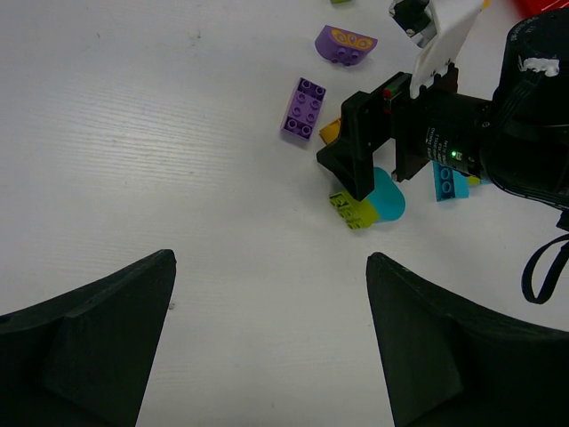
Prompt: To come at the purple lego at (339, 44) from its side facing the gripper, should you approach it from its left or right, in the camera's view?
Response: left

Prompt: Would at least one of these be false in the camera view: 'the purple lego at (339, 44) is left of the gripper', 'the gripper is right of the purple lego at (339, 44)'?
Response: yes

